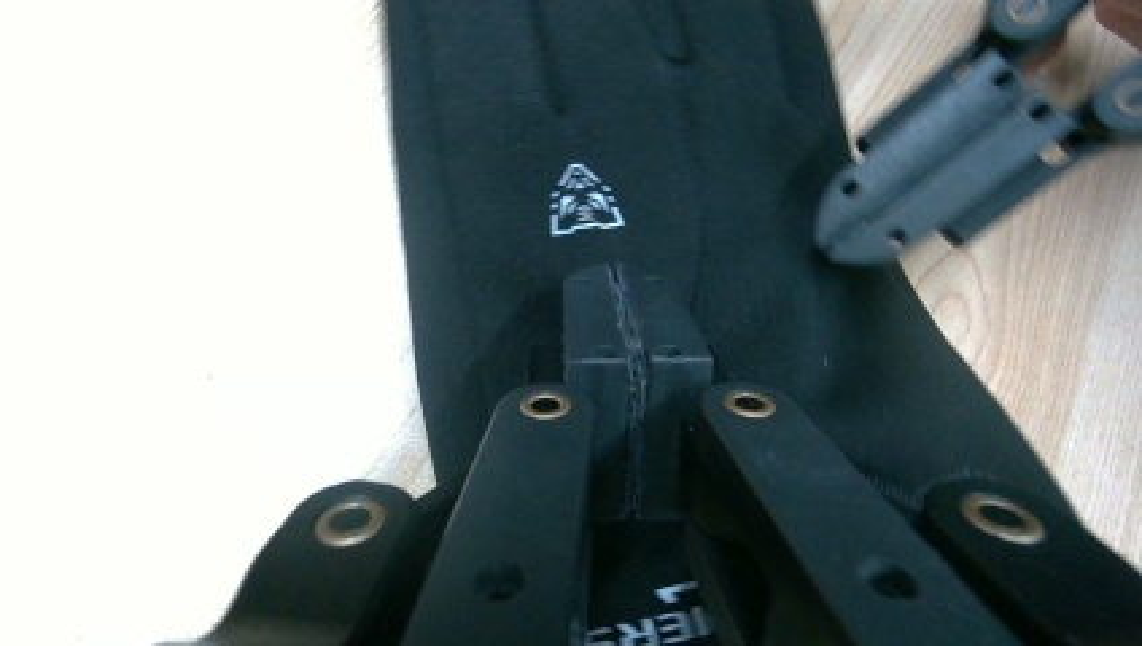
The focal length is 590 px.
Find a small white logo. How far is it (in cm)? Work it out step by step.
Pixel: (585, 203)
Edges: (551, 202), (612, 193)
Apparent size = √((612 − 551)² + (202 − 193)²) = 62 px
True size ≈ 1.3 cm
Distance from the camera = focal length × true size ÷ apparent size = 590 × 1.3 ÷ 62 = 12.4 cm
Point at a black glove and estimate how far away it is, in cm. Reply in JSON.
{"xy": [647, 133], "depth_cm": 12.9}
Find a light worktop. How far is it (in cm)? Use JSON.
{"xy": [1065, 351], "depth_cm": 14.4}
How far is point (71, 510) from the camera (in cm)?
9.3
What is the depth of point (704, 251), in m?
0.119
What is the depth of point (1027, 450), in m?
0.111
